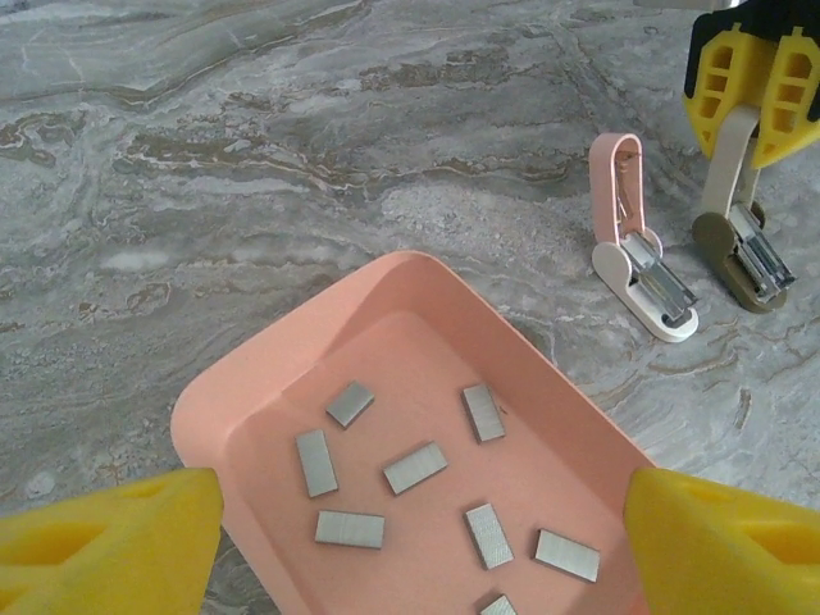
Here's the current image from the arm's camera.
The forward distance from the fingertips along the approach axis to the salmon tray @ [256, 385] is 113 mm.
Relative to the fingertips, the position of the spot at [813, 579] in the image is lower.
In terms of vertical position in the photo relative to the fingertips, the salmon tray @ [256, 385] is further up.
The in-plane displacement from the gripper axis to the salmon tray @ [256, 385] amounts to 72 mm left and 52 mm down.
